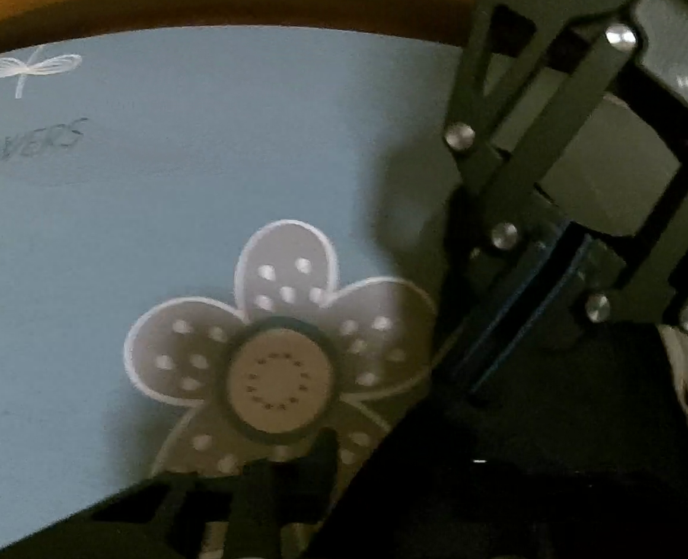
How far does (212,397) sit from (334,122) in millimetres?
176

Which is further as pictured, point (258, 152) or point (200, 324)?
point (258, 152)

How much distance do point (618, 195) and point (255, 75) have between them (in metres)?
0.27

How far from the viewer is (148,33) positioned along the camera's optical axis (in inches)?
11.53

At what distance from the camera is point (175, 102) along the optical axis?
0.827ft

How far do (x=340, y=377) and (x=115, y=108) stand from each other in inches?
8.78

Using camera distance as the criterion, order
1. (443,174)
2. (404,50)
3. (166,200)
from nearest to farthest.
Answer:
(166,200), (443,174), (404,50)

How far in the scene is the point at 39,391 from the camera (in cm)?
15.4

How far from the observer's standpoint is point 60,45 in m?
0.28

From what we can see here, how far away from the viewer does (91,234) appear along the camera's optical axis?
197 millimetres

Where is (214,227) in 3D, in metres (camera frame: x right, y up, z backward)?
(-0.063, 0.026, -0.209)

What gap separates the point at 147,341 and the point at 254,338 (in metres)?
0.05

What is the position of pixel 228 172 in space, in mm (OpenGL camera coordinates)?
(-62, 58, -227)

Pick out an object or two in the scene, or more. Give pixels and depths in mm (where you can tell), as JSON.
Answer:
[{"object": "black garment", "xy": [534, 457]}, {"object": "blue bedsheet", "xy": [59, 266], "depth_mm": 185}]

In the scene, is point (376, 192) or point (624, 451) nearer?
point (624, 451)

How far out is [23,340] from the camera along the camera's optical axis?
0.536 ft

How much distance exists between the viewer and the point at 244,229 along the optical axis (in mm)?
210

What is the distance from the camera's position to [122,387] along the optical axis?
162 millimetres
